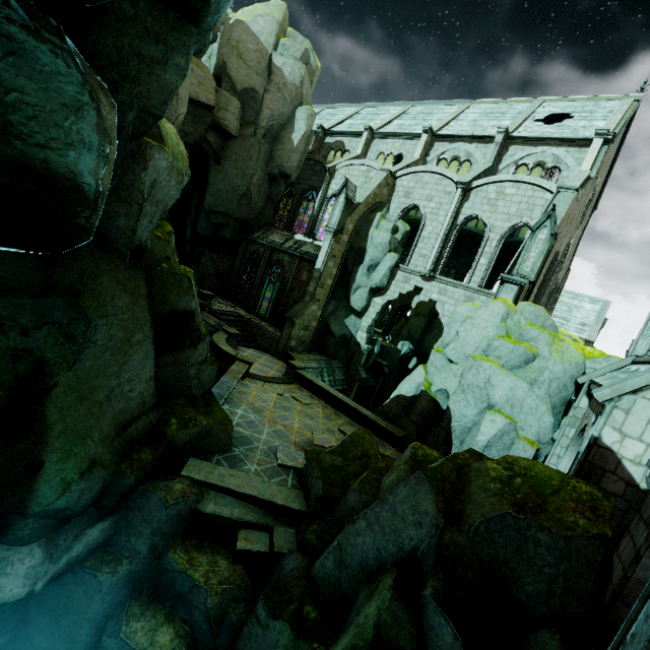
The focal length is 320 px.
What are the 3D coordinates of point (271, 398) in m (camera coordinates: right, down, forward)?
(-2.60, 3.60, 15.88)

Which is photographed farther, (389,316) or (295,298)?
(389,316)

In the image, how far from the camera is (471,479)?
593cm

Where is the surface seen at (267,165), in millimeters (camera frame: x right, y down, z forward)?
(-4676, -13035, 26484)

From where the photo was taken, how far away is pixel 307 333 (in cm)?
2388

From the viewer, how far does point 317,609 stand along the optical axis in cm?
605

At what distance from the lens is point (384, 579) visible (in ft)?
18.3

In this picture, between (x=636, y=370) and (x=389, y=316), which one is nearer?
(x=636, y=370)

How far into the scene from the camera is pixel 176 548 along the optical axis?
7629mm

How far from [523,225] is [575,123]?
34.7 ft

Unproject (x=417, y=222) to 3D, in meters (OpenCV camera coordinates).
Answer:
(11.03, -12.11, 38.56)

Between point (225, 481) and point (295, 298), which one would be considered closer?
point (225, 481)

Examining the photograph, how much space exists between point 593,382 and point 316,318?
648 inches

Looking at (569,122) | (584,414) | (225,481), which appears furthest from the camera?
(569,122)

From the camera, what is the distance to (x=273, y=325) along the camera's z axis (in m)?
25.0

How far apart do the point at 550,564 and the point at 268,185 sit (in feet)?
94.9

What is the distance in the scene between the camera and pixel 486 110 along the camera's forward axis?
1112 inches

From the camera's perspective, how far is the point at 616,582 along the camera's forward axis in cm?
547

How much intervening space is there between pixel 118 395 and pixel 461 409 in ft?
41.0

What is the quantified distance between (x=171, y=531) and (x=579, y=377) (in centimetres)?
1431

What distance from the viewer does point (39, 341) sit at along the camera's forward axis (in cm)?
659

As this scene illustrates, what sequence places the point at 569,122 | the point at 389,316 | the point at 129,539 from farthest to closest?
the point at 389,316 → the point at 569,122 → the point at 129,539

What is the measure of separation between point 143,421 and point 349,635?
22.1 feet
